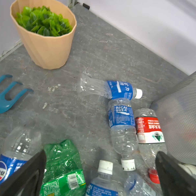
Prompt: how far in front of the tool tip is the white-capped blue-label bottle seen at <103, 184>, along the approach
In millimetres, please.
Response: About 60 mm.

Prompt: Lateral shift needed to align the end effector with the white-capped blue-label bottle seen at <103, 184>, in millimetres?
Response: 15 mm to the right.

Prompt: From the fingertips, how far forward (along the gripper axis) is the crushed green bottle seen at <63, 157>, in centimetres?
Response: About 8.7 cm.

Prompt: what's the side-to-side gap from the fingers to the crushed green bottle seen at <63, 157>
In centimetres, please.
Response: 6.8 cm to the left.

